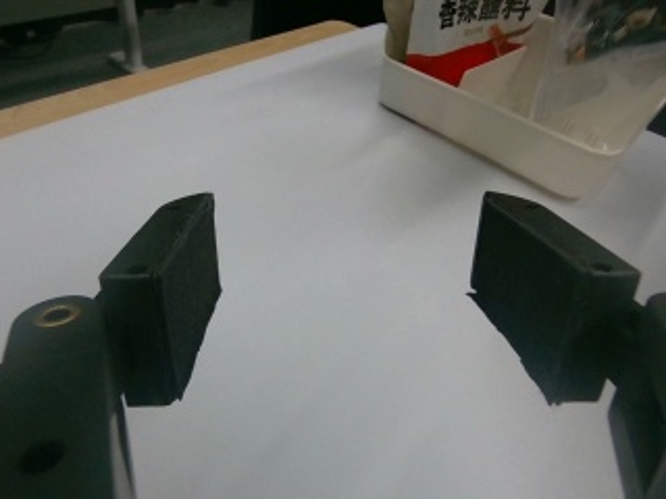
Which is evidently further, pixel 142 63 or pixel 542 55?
pixel 142 63

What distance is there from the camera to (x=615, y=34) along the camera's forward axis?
33.9cm

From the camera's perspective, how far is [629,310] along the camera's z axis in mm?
78

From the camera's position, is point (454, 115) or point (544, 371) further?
point (454, 115)

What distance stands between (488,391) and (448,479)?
0.055 metres

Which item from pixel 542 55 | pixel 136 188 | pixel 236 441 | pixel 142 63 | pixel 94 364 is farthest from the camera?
pixel 142 63

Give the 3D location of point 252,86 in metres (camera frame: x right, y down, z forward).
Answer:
(-0.079, -0.161, 0.442)

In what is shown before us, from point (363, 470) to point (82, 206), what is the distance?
0.234 metres

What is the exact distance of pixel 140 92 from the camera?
0.415 meters

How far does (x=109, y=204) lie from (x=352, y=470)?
0.222 meters

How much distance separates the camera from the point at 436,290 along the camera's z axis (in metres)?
0.287

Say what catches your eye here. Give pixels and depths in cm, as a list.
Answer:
- bin (502, 125): 37.4 cm

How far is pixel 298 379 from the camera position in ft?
0.743

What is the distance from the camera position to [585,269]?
7.7 cm

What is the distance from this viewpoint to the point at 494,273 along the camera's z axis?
10.2cm

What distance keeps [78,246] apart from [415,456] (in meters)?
0.220

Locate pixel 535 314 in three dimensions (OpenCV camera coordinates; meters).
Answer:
(0.039, 0.013, 0.089)

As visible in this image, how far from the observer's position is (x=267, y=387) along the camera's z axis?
0.722 ft
